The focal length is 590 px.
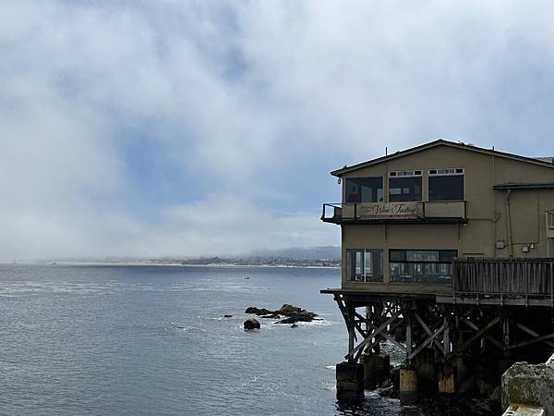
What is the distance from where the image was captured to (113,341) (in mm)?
58312

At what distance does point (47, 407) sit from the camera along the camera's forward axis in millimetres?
31703

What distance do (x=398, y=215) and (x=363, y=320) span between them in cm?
606

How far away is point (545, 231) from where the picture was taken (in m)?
26.6

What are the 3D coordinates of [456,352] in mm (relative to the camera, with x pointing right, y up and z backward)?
(8023, -6456, -26406)

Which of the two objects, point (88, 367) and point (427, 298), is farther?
point (88, 367)

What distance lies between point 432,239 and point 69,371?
28.0 meters

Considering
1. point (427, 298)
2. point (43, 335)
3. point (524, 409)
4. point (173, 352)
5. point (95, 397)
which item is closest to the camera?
point (524, 409)

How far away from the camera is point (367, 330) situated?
31344mm

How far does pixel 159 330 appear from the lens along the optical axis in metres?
66.6

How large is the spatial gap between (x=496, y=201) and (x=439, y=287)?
481 centimetres

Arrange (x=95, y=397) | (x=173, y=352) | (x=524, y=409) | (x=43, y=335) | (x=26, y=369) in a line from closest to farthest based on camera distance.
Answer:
1. (x=524, y=409)
2. (x=95, y=397)
3. (x=26, y=369)
4. (x=173, y=352)
5. (x=43, y=335)

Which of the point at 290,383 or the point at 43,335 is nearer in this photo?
the point at 290,383

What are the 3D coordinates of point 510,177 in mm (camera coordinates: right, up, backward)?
(10829, 1437, -27453)

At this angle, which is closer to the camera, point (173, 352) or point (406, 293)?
point (406, 293)

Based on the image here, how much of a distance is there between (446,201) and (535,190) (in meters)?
3.92

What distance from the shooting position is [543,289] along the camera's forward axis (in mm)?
23984

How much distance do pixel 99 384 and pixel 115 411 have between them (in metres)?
7.25

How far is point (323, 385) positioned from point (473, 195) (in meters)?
16.0

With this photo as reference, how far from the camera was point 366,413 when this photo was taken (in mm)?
27484

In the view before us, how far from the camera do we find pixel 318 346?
55.0 metres

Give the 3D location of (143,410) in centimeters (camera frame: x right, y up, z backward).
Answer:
(-712, -1081, -3153)

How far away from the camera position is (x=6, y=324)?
234 feet
